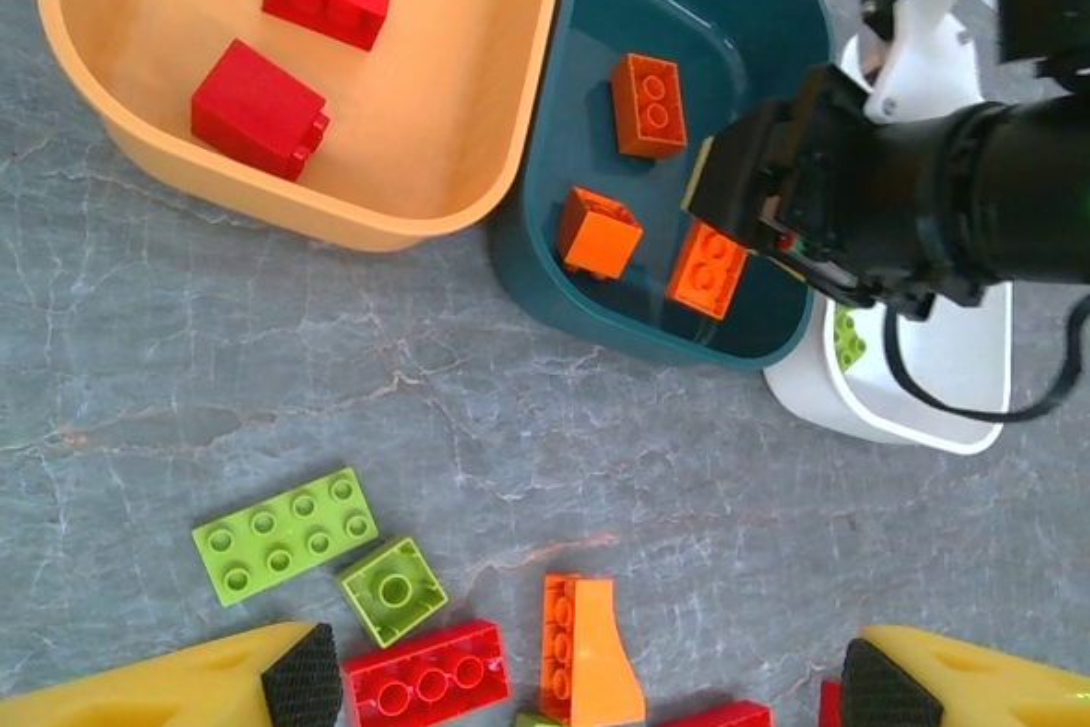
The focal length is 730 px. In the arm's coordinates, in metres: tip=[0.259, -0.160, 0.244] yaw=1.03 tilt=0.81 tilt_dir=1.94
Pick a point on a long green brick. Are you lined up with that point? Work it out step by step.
Long green brick: pixel (284, 532)
Where the gripper would land, going straight down: (289, 560)
Error right in the picture ≈ -0.003 m
Error up in the picture ≈ 0.010 m
Picture right, in the arm's axes = (cos(yaw), sin(yaw)) = (cos(1.03), sin(1.03)) = (0.515, 0.857)
Picture up, in the arm's axes = (-sin(yaw), cos(yaw)) = (-0.857, 0.515)
Move = error right * picture right + error up * picture up = -0.003 * (0.515, 0.857) + 0.010 * (-0.857, 0.515) = (-0.010, 0.003) m
Goal = tip + move = (0.259, -0.160) + (-0.010, 0.003) = (0.249, -0.157) m
Distance to move = sqrt((-0.010)^2 + 0.003^2) = 0.010 m
Lined up (within 0.02 m)? 0.010 < 0.02, so yes
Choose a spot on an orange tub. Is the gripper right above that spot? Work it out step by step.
Orange tub: pixel (423, 113)
Where the gripper would land, going straight down: (289, 560)
Error right in the picture ≈ 0.052 m
Error up in the picture ≈ 0.204 m
Picture right, in the arm's axes = (cos(yaw), sin(yaw)) = (cos(1.03), sin(1.03)) = (0.515, 0.857)
Picture up, in the arm's axes = (-sin(yaw), cos(yaw)) = (-0.857, 0.515)
Move = error right * picture right + error up * picture up = 0.052 * (0.515, 0.857) + 0.204 * (-0.857, 0.515) = (-0.148, 0.150) m
Goal = tip + move = (0.259, -0.160) + (-0.148, 0.150) = (0.111, -0.010) m
Distance to move = sqrt((-0.148)^2 + 0.150^2) = 0.211 m
Lined up (within 0.02 m)? 0.211 >= 0.02, so no
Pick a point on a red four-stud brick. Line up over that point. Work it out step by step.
Red four-stud brick: pixel (426, 681)
Where the gripper would land, going straight down: (289, 560)
Error right in the picture ≈ 0.054 m
Error up in the picture ≈ -0.051 m
Picture right, in the arm's axes = (cos(yaw), sin(yaw)) = (cos(1.03), sin(1.03)) = (0.515, 0.857)
Picture up, in the arm's axes = (-sin(yaw), cos(yaw)) = (-0.857, 0.515)
Move = error right * picture right + error up * picture up = 0.054 * (0.515, 0.857) + (-0.051) * (-0.857, 0.515) = (0.072, 0.020) m
Goal = tip + move = (0.259, -0.160) + (0.072, 0.020) = (0.331, -0.140) m
Distance to move = sqrt(0.072^2 + 0.020^2) = 0.075 m
Lined up before the move (within 0.02 m)? 0.075 >= 0.02, so no
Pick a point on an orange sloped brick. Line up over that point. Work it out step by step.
Orange sloped brick: pixel (587, 654)
Where the gripper would land, going straight down: (289, 560)
Error right in the picture ≈ 0.121 m
Error up in the picture ≈ -0.045 m
Picture right, in the arm's axes = (cos(yaw), sin(yaw)) = (cos(1.03), sin(1.03)) = (0.515, 0.857)
Picture up, in the arm's axes = (-sin(yaw), cos(yaw)) = (-0.857, 0.515)
Move = error right * picture right + error up * picture up = 0.121 * (0.515, 0.857) + (-0.045) * (-0.857, 0.515) = (0.101, 0.081) m
Goal = tip + move = (0.259, -0.160) + (0.101, 0.081) = (0.360, -0.079) m
Distance to move = sqrt(0.101^2 + 0.081^2) = 0.129 m
Lined up before the move (within 0.02 m)? 0.129 >= 0.02, so no
